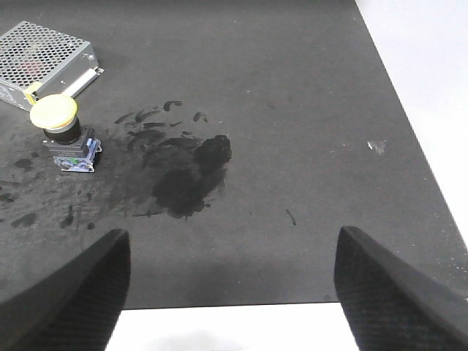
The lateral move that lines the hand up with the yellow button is 0.152 m to the left.
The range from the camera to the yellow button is 0.314 m.
